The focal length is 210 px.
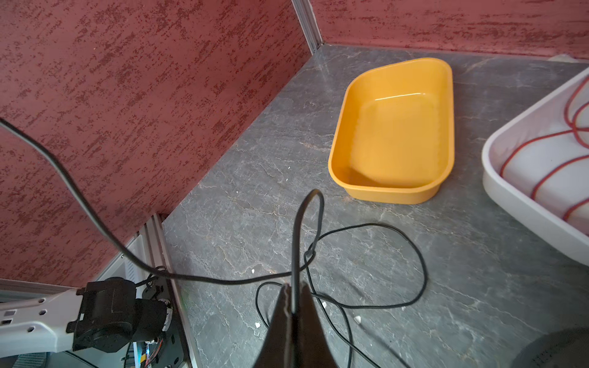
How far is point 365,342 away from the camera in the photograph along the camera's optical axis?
0.262 m

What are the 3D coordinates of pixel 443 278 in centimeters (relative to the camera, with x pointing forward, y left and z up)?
(25.7, -18.9, -11.6)

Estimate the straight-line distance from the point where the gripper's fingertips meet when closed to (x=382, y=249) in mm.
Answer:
253

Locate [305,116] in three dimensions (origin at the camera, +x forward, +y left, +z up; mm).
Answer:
(530, -36, 149)

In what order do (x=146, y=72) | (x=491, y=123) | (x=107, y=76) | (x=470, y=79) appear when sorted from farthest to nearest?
1. (x=146, y=72)
2. (x=107, y=76)
3. (x=470, y=79)
4. (x=491, y=123)

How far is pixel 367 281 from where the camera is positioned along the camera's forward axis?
293 millimetres

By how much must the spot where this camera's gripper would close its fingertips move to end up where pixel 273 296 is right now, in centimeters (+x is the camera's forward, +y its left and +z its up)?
(24.9, 2.8, -13.3)

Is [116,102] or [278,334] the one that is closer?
[278,334]

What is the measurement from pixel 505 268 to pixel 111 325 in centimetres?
51.8

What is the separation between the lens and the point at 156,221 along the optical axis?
0.604 metres

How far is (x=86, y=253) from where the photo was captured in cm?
57.2

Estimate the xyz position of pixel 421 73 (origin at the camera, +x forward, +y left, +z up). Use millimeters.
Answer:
(365, -230, 173)

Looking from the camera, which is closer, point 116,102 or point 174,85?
point 116,102

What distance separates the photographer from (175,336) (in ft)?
1.238

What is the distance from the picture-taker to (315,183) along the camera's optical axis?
1.363 feet

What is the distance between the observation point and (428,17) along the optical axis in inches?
16.63

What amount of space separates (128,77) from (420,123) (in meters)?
0.616

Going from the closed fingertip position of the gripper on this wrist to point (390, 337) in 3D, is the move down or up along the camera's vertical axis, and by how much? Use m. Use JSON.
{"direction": "down", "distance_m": 0.131}

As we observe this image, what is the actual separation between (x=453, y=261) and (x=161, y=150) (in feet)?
2.180

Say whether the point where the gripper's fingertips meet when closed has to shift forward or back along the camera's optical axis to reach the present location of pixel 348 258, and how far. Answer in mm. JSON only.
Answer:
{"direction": "forward", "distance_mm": 224}

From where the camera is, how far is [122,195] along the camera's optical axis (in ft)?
1.843

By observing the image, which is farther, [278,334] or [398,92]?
[398,92]

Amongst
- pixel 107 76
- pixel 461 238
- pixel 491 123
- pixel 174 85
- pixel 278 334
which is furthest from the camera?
pixel 174 85

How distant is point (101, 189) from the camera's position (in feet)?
1.732

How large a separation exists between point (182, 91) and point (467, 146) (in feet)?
2.034

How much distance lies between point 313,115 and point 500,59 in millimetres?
348

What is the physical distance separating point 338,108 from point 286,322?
0.477 m
